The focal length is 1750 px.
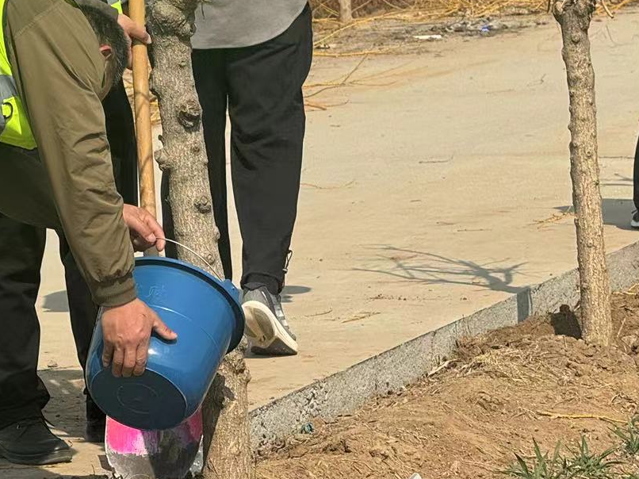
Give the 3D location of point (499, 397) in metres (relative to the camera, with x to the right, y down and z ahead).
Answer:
(0.57, 0.50, 5.64)

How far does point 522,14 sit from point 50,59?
48.5 ft

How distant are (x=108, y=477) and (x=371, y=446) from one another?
0.82 m

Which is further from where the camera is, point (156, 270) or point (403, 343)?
point (403, 343)

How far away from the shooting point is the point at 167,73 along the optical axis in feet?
13.8

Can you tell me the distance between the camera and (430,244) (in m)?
7.79

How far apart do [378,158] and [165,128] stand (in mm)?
6176

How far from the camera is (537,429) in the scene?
5473 mm

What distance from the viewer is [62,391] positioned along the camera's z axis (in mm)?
5738

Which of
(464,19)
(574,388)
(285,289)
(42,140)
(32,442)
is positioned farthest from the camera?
(464,19)

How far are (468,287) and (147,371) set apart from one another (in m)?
3.13

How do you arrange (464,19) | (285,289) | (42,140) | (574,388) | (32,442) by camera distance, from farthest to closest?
(464,19) > (285,289) > (574,388) > (32,442) > (42,140)

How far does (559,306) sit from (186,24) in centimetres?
300

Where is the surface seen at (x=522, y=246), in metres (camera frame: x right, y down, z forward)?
(0.87, 0.03, 7.64)

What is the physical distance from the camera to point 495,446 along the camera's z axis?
17.4 feet

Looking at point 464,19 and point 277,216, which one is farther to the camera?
point 464,19

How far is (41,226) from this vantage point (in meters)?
4.39

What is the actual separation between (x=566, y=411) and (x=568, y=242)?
2131mm

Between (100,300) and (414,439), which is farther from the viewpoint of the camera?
(414,439)

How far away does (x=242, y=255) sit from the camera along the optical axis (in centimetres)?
616

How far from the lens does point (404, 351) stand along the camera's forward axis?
592cm

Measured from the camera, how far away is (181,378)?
12.7ft

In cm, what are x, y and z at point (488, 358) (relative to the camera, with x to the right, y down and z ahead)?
(57, 40, 601)
